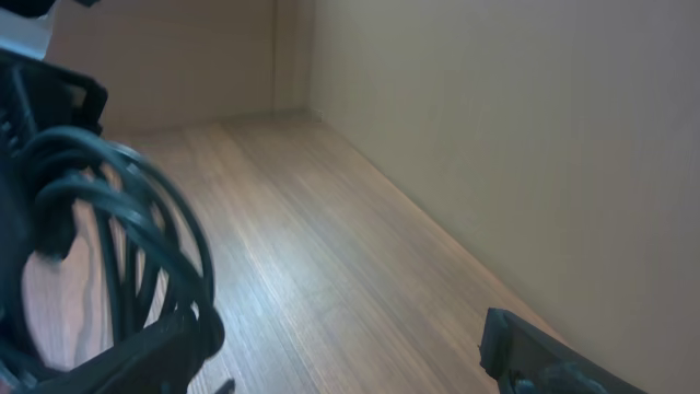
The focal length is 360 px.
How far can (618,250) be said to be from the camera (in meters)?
0.491

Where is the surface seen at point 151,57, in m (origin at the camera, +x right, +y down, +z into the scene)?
(-0.444, -0.316, 0.801)

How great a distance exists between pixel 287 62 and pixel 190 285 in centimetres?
97.5

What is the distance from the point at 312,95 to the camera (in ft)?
3.460

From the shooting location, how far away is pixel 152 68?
81.5cm

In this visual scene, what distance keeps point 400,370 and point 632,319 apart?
336mm

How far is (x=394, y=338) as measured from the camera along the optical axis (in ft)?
1.757

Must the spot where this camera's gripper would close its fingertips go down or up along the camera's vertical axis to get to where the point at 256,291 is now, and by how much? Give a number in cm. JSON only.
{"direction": "down", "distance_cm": 11.8}

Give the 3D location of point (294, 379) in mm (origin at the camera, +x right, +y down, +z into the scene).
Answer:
(-69, 245, 472)

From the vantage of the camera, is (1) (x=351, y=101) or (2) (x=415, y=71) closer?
(2) (x=415, y=71)

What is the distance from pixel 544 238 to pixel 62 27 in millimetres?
978

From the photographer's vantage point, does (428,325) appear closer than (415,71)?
Yes

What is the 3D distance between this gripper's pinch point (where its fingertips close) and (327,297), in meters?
0.501

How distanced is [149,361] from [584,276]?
0.625m

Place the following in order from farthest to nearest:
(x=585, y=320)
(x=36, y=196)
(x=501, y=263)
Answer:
(x=501, y=263)
(x=585, y=320)
(x=36, y=196)

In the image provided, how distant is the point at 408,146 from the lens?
0.782 metres

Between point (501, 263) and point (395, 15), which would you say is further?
point (395, 15)

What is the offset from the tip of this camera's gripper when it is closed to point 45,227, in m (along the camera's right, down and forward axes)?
(-0.094, -0.025, 0.015)

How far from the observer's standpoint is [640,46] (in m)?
0.416

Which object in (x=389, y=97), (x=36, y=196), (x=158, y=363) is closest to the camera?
(x=158, y=363)

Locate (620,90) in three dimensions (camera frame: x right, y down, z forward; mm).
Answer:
(346, -134, 442)

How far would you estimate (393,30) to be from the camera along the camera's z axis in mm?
725

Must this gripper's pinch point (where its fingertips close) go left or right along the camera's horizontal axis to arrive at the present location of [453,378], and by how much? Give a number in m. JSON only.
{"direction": "right", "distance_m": 0.152}

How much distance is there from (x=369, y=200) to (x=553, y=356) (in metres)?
0.719

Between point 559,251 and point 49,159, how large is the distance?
0.632 metres

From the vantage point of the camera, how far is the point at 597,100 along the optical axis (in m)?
0.465

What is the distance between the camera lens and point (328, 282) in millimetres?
600
